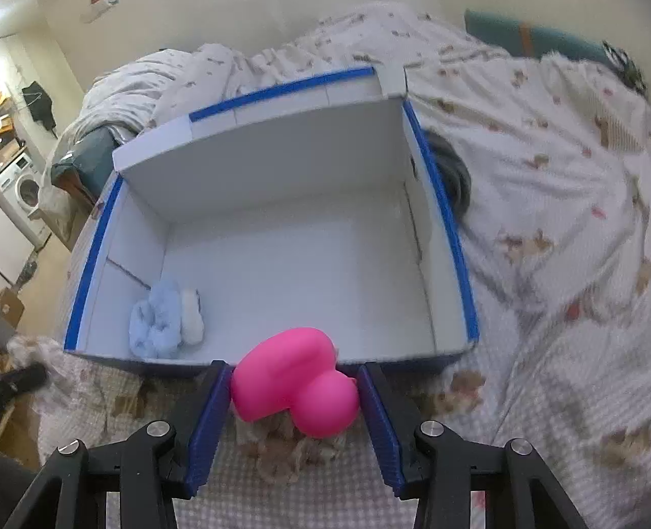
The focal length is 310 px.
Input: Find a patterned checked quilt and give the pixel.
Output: column 553, row 244
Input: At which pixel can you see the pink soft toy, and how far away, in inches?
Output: column 294, row 381, 4.0 inches
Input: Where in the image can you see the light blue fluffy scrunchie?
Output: column 159, row 317
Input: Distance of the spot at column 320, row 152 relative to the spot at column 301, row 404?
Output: 10.8 inches.
